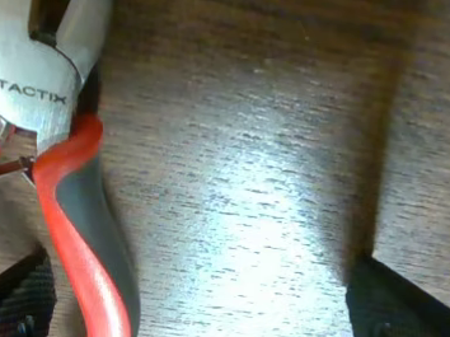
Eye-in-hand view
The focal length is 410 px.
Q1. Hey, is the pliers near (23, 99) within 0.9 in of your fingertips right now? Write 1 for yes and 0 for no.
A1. 0

